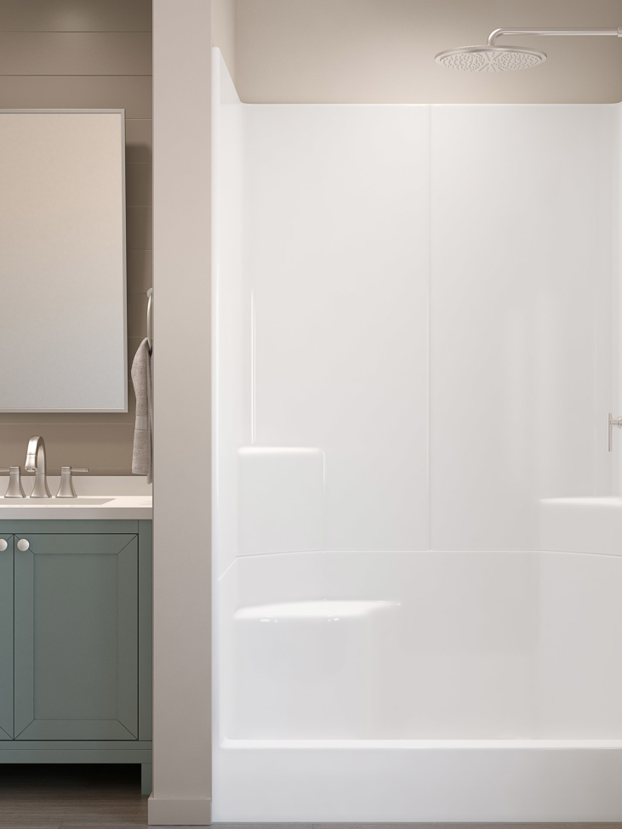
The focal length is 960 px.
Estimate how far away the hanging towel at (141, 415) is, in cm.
268.6
